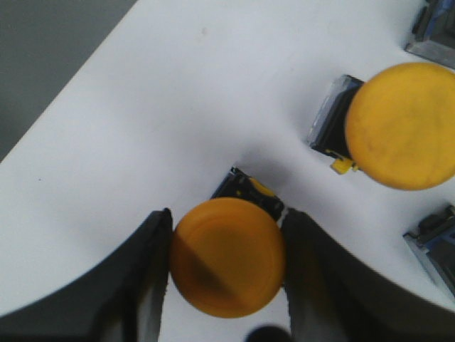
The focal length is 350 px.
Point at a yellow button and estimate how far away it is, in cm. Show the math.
Location: (400, 120)
Endpoints: (400, 65), (400, 188)
Size in the image = 188 − 65 = 123 px
Real size ≈ 3.7 cm
Distance = focal length × real size / size in the image = 350 × 3.7 / 123 = 10.5 cm
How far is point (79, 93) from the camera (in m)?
0.18
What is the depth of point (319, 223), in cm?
18.4
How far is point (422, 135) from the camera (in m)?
0.10
